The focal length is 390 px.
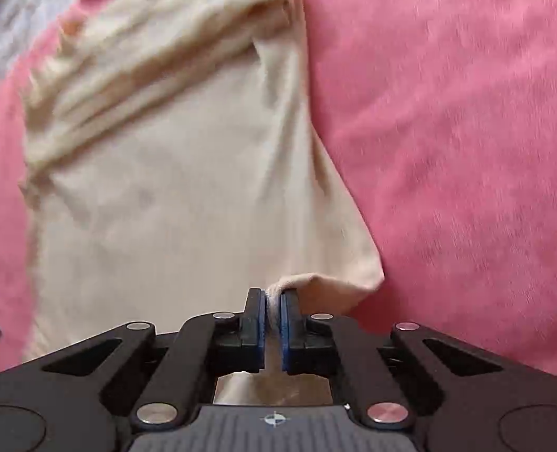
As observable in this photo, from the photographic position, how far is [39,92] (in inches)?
16.10

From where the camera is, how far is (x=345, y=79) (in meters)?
0.249

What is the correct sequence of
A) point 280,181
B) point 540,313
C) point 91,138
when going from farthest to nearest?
point 91,138 > point 280,181 > point 540,313

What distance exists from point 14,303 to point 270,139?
1.368 ft

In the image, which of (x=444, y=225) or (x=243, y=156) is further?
(x=243, y=156)

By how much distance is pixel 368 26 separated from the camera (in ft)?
0.802

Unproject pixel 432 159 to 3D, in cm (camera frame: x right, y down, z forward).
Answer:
(9.0, -3.8, 21.4)

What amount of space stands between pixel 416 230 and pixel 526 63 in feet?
0.411

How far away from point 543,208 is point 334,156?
13.2 cm

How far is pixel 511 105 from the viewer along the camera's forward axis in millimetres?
191

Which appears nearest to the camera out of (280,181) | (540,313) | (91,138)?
(540,313)

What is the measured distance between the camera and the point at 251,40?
0.914 feet

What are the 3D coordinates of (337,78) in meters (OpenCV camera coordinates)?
(0.041, -0.100, 0.252)

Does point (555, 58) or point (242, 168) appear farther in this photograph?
point (242, 168)

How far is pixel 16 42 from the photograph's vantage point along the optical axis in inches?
22.32

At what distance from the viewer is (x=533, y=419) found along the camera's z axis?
5.0cm

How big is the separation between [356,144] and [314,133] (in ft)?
0.092

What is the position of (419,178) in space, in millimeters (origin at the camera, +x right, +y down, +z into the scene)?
(82, -27, 217)

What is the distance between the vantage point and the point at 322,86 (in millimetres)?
257

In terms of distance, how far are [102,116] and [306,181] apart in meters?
0.245

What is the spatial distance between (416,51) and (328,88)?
0.215ft

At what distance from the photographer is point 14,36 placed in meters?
0.578

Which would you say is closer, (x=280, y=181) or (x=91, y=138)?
(x=280, y=181)
